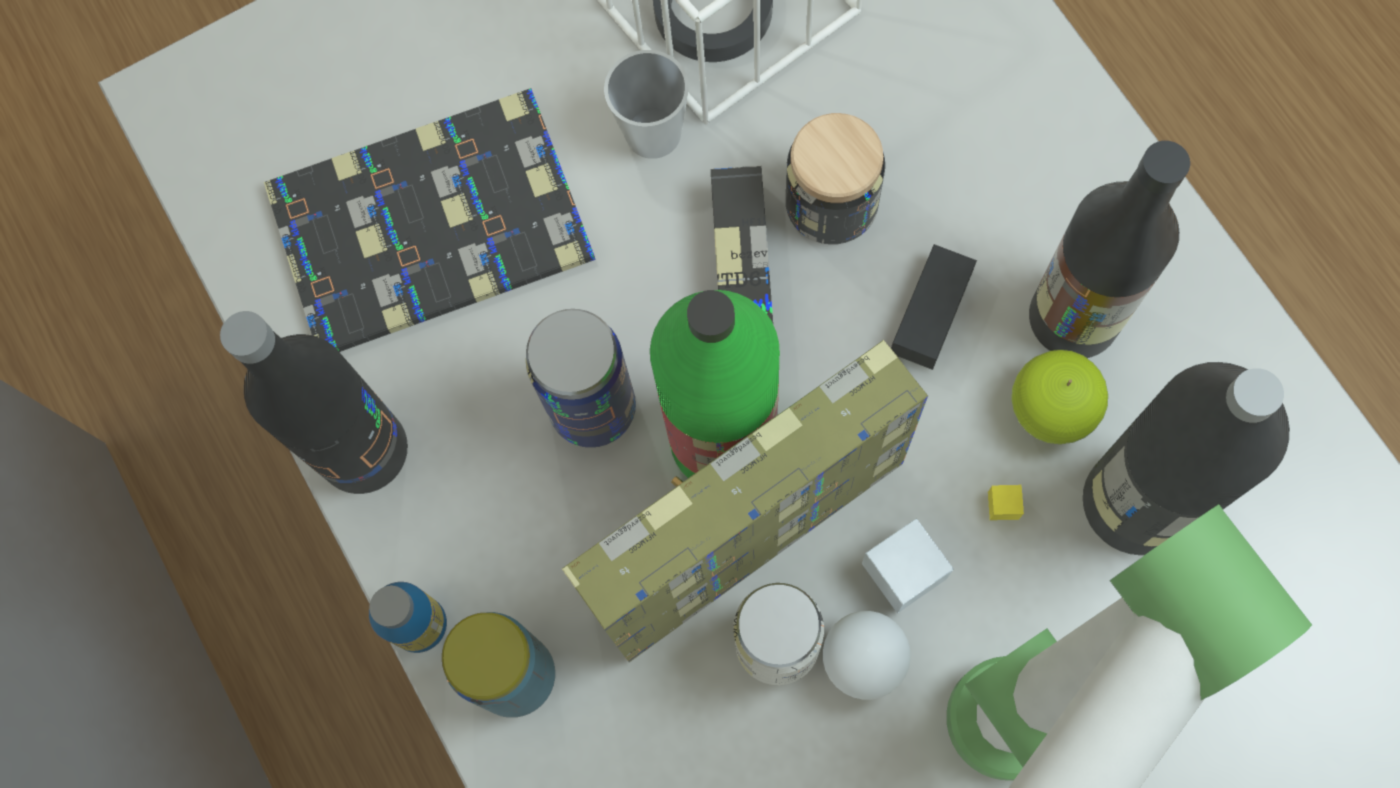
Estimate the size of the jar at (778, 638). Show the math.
Real size: about 7.7 cm
Opposite edges: (778, 583), (778, 684)
Size in the image = 684 - 583 = 101 px
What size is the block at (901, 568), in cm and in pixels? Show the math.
Real size: about 5.5 cm
Opposite edges: (878, 586), (935, 544)
Size in the image = sqrt((935 - 878)^2 + (586 - 544)^2) = 71 px
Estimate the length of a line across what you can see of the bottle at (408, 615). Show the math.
Real size: about 4.4 cm
Opposite edges: (390, 642), (424, 592)
Size in the image = sqrt((424 - 390)^2 + (642 - 592)^2) = 60 px
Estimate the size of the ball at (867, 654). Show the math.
Real size: about 6.5 cm
Opposite edges: (867, 611), (867, 699)
Size in the image = 699 - 611 = 88 px
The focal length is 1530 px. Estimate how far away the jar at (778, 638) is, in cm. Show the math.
Distance from the camera = focal length * real size / size in the image = 1530 * 7.7 / 101 = 116.6 cm
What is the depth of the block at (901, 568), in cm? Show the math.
Distance from the camera = focal length * real size / size in the image = 1530 * 5.5 / 71 = 118.5 cm
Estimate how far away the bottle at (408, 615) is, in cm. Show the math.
Distance from the camera = focal length * real size / size in the image = 1530 * 4.4 / 60 = 112.2 cm
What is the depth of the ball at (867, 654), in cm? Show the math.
Distance from the camera = focal length * real size / size in the image = 1530 * 6.5 / 88 = 113.0 cm
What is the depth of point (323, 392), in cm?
105.8
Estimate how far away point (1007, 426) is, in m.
1.245
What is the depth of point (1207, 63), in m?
2.108
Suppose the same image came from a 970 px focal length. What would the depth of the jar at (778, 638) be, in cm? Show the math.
Distance from the camera = focal length * real size / size in the image = 970 * 7.7 / 101 = 74.0 cm
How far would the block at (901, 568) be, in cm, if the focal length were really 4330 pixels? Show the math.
Distance from the camera = focal length * real size / size in the image = 4330 * 5.5 / 71 = 335.4 cm
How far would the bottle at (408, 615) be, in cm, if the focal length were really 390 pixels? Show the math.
Distance from the camera = focal length * real size / size in the image = 390 * 4.4 / 60 = 28.6 cm
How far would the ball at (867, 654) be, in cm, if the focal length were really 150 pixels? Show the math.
Distance from the camera = focal length * real size / size in the image = 150 * 6.5 / 88 = 11.1 cm
